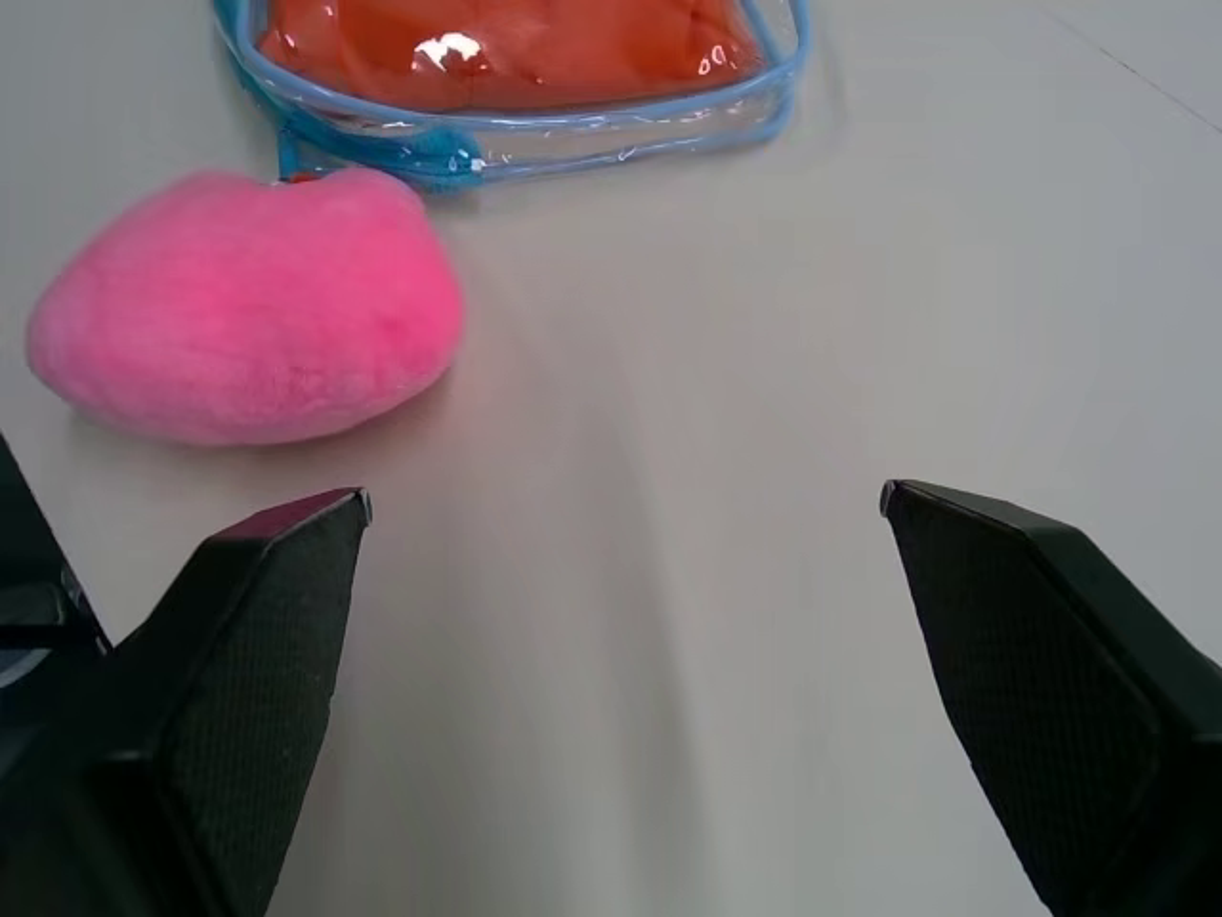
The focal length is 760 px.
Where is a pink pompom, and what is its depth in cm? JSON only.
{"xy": [243, 310], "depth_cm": 15.3}
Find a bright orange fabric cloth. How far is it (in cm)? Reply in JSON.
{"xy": [430, 56], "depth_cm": 23.6}
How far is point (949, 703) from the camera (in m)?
0.085
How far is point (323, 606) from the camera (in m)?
0.085
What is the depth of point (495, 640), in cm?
18.7
